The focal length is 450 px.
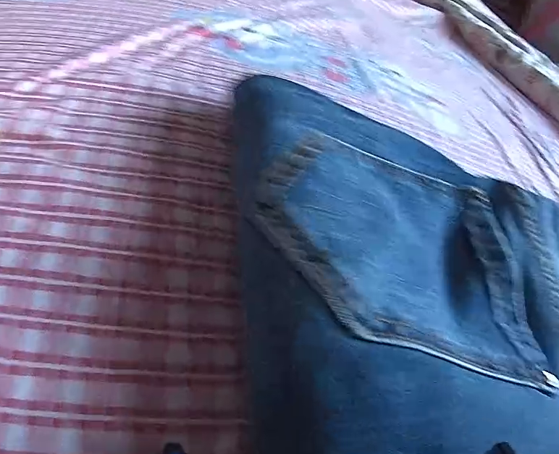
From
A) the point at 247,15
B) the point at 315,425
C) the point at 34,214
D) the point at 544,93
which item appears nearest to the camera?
the point at 315,425

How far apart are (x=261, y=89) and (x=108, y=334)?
0.461 ft

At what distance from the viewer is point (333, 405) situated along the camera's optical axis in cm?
10.3

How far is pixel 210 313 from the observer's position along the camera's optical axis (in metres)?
0.150

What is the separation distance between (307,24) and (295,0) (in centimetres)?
12.5

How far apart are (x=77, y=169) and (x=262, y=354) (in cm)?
11.8

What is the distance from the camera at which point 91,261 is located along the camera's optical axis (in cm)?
14.6

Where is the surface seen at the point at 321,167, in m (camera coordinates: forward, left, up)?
(0.170, -0.015, 0.023)

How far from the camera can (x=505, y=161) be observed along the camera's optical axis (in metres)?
0.411

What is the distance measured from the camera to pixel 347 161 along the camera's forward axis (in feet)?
0.596

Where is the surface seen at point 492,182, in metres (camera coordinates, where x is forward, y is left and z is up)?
(0.238, -0.121, 0.030)

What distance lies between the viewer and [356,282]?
0.435ft

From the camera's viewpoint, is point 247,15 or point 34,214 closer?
point 34,214

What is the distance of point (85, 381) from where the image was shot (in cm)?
11.6

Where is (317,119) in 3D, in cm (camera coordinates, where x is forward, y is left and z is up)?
(20.2, -1.6, 5.0)

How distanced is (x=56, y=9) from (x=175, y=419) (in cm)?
33.6

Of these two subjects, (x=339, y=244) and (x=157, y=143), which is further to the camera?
(x=157, y=143)

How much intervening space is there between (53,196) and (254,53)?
9.09 inches

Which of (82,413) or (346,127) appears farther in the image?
(346,127)

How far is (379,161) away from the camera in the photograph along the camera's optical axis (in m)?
0.196

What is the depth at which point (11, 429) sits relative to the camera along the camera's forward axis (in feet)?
0.320

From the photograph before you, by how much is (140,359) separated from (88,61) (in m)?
0.201

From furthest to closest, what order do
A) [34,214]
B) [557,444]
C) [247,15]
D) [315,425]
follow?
1. [247,15]
2. [34,214]
3. [557,444]
4. [315,425]
